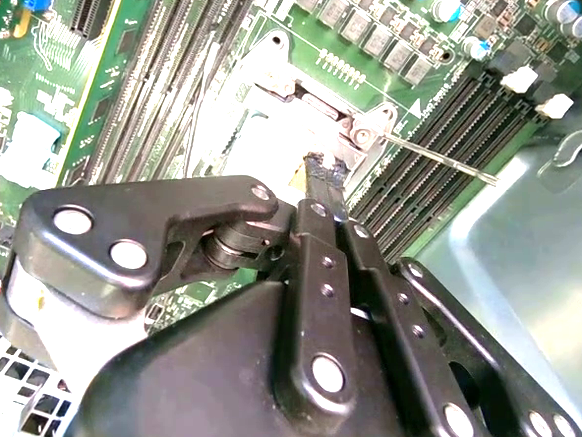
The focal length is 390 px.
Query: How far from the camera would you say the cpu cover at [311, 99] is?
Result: About 16.3 cm.
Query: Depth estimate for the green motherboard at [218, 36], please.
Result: I'd say 15.3 cm.
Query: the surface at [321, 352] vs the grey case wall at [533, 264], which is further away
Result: My answer is the grey case wall at [533, 264].
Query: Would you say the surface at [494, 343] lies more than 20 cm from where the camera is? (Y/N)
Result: N
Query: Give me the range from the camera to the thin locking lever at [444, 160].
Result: Close to 17.7 cm.
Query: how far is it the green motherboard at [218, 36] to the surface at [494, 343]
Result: Around 14.2 cm.
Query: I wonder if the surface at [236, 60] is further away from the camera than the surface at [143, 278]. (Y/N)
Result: Y
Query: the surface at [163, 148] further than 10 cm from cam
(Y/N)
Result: Y
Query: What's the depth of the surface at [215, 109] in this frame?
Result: 16.9 cm.
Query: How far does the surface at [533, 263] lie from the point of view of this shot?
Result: About 15.3 cm from the camera.
